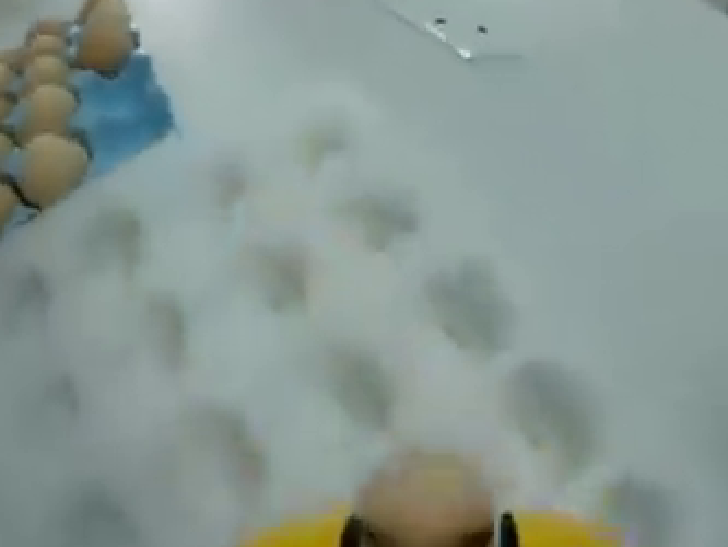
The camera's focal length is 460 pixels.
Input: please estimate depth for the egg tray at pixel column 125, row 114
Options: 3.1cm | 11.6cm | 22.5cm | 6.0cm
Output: 22.5cm
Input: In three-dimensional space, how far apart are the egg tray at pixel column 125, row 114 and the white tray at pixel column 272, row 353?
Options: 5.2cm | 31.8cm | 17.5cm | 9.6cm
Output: 17.5cm
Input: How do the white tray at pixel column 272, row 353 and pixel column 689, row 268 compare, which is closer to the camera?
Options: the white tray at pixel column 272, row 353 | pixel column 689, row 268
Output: the white tray at pixel column 272, row 353
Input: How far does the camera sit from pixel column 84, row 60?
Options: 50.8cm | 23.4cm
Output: 23.4cm
